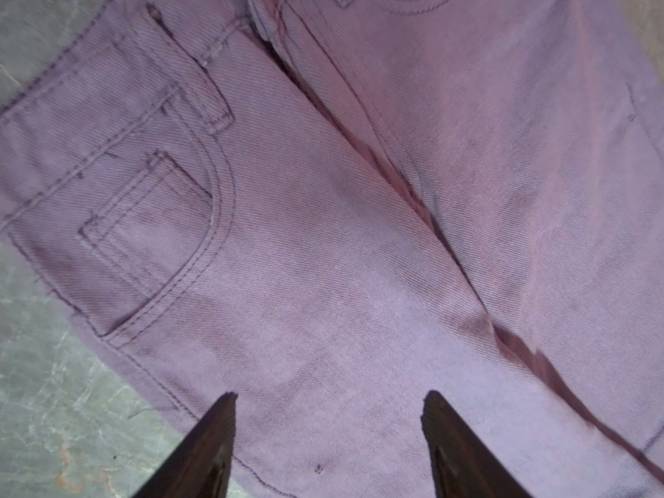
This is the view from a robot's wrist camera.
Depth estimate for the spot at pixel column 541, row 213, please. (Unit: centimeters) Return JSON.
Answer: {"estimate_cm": 20.0}
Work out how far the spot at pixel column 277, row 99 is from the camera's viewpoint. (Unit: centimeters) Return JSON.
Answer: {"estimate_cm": 15.2}
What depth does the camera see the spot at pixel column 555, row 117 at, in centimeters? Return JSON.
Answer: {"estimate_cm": 19.7}
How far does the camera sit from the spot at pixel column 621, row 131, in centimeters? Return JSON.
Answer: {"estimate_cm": 21.2}
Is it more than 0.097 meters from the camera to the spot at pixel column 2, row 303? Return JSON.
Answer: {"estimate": true}
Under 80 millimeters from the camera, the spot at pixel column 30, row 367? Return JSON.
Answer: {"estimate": false}
